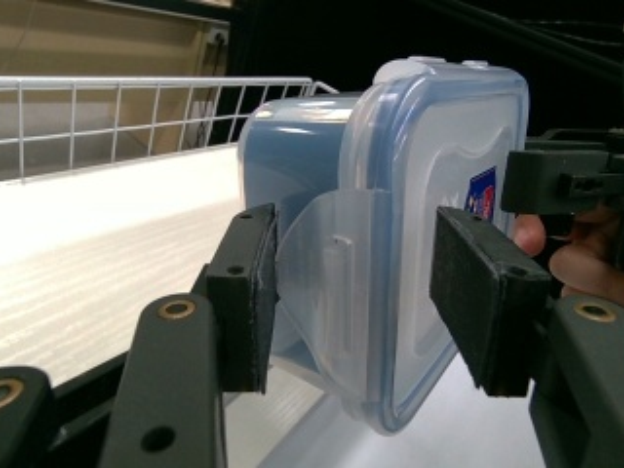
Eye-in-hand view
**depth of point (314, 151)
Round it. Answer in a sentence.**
Point (314, 151) sits about 0.11 m away.

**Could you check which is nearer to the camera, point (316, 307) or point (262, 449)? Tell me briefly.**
Point (316, 307), it seems.

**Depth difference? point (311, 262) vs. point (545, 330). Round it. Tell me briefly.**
by 0.04 m

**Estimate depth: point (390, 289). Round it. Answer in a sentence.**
I'd say 0.10 m.

